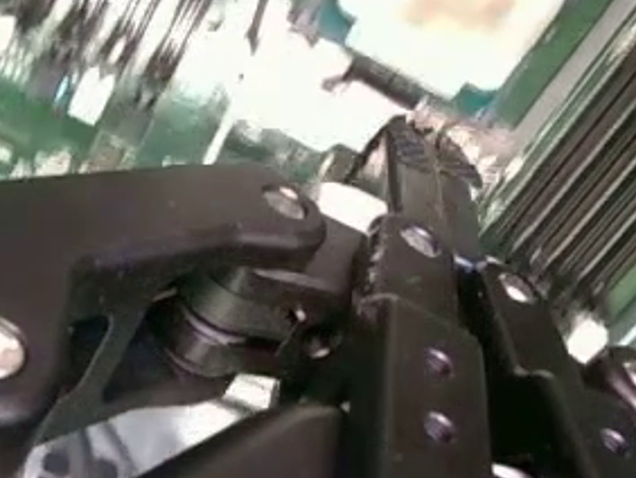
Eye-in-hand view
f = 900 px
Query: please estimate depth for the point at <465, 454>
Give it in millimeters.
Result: 80 mm
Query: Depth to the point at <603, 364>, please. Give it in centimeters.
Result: 12.0 cm
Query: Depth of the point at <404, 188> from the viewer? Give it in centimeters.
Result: 14.2 cm
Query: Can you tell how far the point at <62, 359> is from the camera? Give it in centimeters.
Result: 7.4 cm
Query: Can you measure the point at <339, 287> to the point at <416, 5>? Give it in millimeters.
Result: 97 mm
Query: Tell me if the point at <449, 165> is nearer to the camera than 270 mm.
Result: yes
